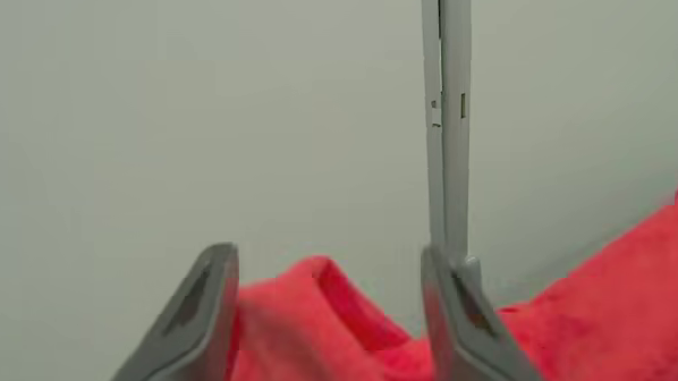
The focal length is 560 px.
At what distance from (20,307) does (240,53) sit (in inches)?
13.03

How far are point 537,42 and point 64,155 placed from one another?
0.663 meters

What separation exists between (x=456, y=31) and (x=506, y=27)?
0.094m

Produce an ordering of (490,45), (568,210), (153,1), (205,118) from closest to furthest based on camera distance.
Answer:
(153,1) < (205,118) < (490,45) < (568,210)

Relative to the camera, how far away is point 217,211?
60.1cm

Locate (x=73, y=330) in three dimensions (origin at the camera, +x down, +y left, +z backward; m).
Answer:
(0.142, 0.270, -0.537)

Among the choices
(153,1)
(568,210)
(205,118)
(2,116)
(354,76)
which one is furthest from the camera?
(568,210)

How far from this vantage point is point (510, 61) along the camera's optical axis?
0.813 m

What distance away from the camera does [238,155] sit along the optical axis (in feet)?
1.973

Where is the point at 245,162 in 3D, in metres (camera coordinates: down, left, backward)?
(-0.030, 0.103, -0.608)

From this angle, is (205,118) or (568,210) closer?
(205,118)

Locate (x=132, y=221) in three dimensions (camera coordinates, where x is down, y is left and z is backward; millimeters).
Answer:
(31, 209, -548)

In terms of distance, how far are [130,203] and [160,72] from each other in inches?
5.20

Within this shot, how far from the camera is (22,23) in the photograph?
0.450 meters

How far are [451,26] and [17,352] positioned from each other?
630 mm

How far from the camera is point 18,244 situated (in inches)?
19.25

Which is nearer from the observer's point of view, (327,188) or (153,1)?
(153,1)

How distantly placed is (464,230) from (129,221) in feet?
1.656

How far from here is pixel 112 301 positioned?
0.555 metres

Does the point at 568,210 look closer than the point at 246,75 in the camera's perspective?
No

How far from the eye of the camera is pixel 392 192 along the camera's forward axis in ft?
2.440

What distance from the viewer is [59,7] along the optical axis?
46.4 cm

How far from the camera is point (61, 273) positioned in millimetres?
518
